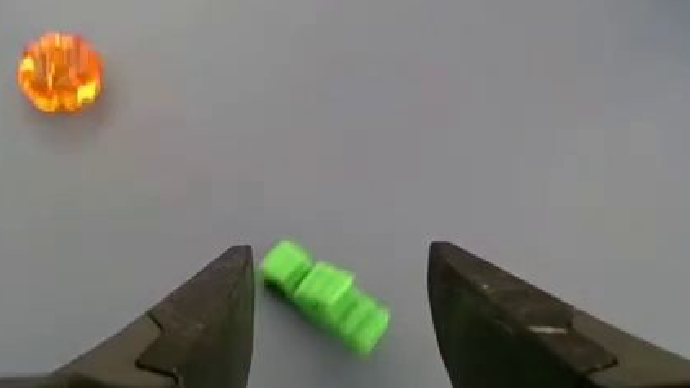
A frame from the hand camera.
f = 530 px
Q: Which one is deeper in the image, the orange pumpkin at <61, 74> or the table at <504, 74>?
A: table
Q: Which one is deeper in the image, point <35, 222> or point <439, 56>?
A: point <439, 56>
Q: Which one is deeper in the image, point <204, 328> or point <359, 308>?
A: point <359, 308>
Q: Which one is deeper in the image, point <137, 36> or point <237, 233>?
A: point <137, 36>
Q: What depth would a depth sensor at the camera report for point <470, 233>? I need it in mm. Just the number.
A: 158
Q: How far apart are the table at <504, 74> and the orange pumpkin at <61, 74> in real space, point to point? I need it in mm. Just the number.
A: 145
